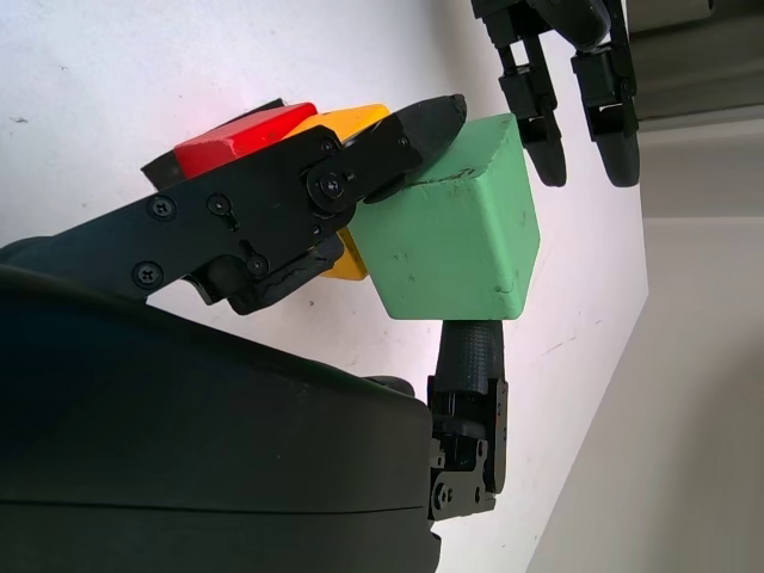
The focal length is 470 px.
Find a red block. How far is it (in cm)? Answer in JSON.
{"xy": [245, 136], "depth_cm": 19.0}
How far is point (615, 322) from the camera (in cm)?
80.3
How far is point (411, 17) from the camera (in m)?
0.328
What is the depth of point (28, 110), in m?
0.174
